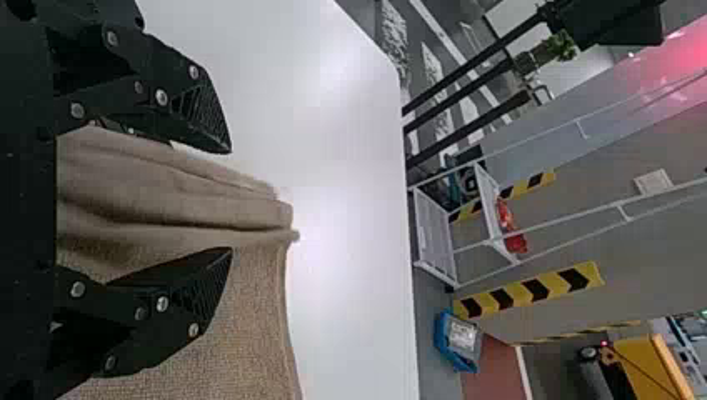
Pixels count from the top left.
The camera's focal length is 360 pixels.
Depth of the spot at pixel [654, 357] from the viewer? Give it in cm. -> 334.5 centimeters
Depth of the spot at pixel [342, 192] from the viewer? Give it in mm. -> 430 millimeters
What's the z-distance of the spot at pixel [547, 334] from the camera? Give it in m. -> 2.329 meters
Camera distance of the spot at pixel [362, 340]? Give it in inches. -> 13.8 inches
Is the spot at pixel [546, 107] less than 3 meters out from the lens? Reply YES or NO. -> YES
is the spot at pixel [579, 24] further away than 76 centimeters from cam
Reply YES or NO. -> YES
